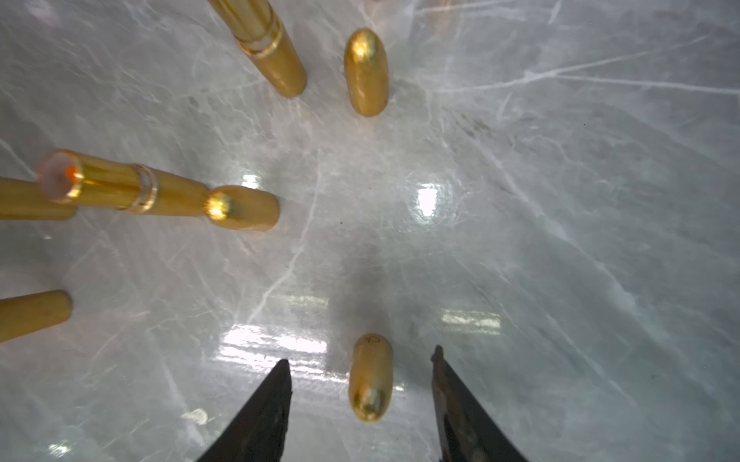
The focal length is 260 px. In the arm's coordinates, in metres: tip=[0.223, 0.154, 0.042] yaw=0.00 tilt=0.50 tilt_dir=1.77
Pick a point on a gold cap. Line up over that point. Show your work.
Gold cap: pixel (370, 380)
Where the gripper would land: (365, 365)
Error right in the image ≈ 0.003 m
Error up in the image ≈ -0.004 m
Image right, in the arm's axes = (cos(yaw), sin(yaw)) = (cos(0.00), sin(0.00)) = (1.000, 0.000)
Image up, in the arm's axes = (-sin(yaw), cos(yaw)) = (0.000, 1.000)
Move = error right * image right + error up * image up = 0.003 * (1.000, 0.000) + (-0.004) * (0.000, 1.000) = (0.003, -0.004) m
Target = tip + move = (0.223, 0.154) + (0.003, -0.004) = (0.226, 0.150) m
Distance to move = sqrt(0.003^2 + (-0.004)^2) = 0.005 m
Lined up before the move (within 0.02 m)? 0.005 < 0.02, so yes
